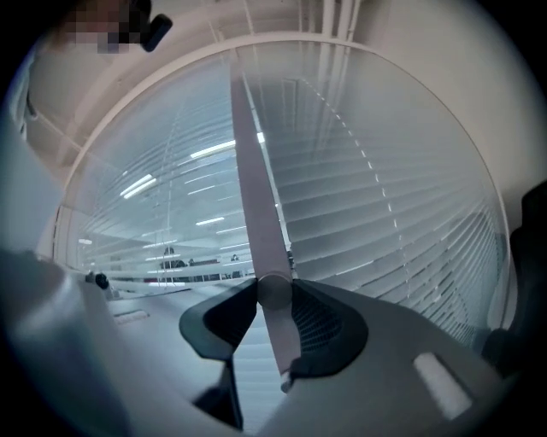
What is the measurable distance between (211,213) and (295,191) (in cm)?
11.9

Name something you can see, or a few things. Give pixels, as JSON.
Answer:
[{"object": "slim pale wand", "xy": [267, 171]}]

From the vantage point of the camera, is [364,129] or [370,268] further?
[364,129]

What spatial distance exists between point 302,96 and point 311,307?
0.354m

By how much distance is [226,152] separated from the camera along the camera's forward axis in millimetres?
197

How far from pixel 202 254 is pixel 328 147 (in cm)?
24.4

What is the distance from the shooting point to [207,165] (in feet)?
0.635

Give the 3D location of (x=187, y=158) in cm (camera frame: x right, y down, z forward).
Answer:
(-16.1, -10.7, 20.2)

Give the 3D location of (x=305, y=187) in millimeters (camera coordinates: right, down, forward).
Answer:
(41, -37, 166)

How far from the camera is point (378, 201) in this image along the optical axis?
0.153 metres

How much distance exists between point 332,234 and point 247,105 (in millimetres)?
222

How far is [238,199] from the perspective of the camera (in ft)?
0.569

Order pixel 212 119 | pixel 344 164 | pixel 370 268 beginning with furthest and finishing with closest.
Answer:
1. pixel 212 119
2. pixel 344 164
3. pixel 370 268

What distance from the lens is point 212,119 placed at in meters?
0.226

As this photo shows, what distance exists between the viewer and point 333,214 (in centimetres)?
15.4

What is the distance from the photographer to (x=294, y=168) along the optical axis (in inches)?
6.87

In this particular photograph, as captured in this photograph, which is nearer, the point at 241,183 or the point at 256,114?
the point at 241,183

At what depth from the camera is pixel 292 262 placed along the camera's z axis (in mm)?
142
